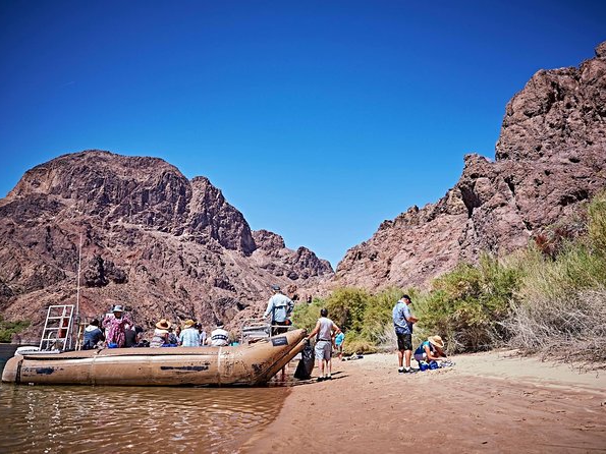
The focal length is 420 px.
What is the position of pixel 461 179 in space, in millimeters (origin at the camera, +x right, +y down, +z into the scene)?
(9961, -2958, 26254)

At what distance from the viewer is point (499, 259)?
14468 millimetres

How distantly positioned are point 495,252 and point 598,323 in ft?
42.3

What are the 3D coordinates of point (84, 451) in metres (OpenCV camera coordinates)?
(-2.35, 2.42, 4.63)

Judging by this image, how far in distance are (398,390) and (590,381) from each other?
2917mm

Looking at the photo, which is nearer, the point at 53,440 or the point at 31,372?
the point at 53,440

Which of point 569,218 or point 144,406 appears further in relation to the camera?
point 569,218

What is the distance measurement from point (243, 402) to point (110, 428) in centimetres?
250

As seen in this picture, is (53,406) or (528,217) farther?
(528,217)

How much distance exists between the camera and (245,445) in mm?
4584

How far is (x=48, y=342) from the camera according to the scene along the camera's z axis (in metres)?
12.8

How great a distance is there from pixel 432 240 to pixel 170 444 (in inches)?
1552

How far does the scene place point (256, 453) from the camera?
4.22 meters

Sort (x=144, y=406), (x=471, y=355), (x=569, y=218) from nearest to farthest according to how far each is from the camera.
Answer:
1. (x=144, y=406)
2. (x=471, y=355)
3. (x=569, y=218)

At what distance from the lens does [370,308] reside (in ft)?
76.6

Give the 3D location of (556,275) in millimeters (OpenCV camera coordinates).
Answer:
(5691, 1086, 9348)

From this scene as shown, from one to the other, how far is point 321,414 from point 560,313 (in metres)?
5.83

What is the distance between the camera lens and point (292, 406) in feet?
22.8

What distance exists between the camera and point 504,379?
7428 mm

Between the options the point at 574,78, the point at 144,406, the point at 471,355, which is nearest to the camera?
the point at 144,406

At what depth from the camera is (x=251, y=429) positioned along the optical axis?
5.44m

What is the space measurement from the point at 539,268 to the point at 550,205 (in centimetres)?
893

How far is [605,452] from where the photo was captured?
324cm
